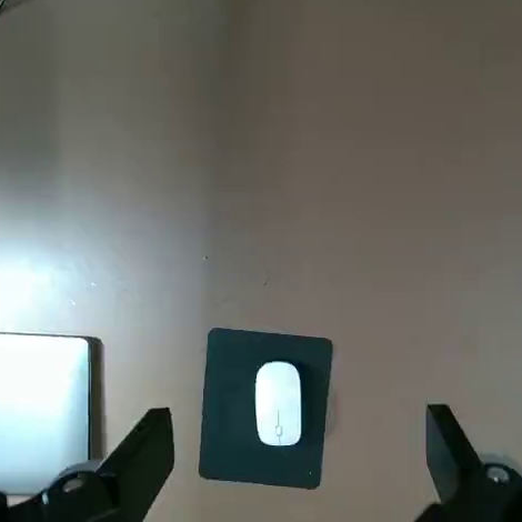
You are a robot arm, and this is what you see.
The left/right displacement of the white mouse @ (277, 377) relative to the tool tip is 54 millimetres left.
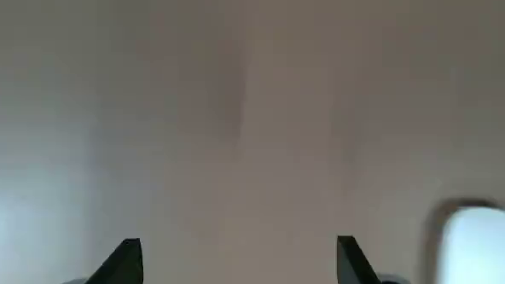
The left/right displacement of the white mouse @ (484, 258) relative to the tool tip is 175 millimetres right.
